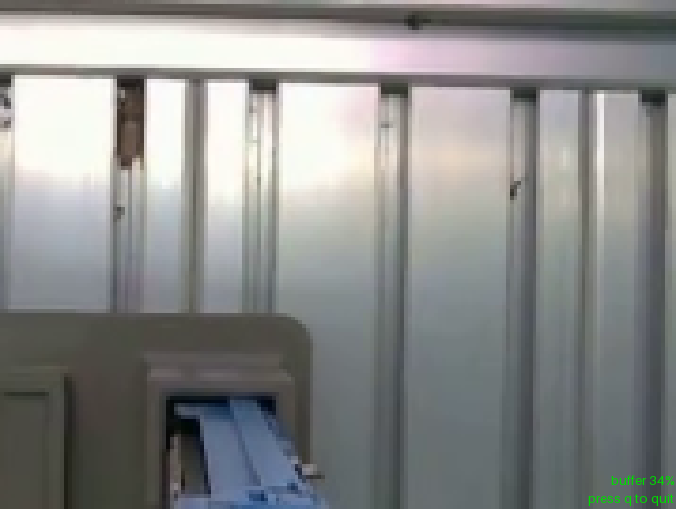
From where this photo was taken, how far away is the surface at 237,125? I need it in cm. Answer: Approx. 30.6cm.
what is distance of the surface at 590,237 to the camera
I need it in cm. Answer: Approx. 32.3cm.
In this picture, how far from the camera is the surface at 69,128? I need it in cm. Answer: Approx. 29.7cm.
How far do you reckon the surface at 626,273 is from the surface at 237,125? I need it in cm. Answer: Approx. 12.7cm.
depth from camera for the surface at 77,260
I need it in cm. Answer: Approx. 29.7cm.
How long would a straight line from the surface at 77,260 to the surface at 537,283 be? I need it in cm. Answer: Approx. 14.0cm.
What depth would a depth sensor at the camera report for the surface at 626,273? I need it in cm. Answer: Approx. 32.4cm.
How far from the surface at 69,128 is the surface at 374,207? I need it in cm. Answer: Approx. 9.6cm.
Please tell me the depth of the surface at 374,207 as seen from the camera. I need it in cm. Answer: Approx. 31.2cm.
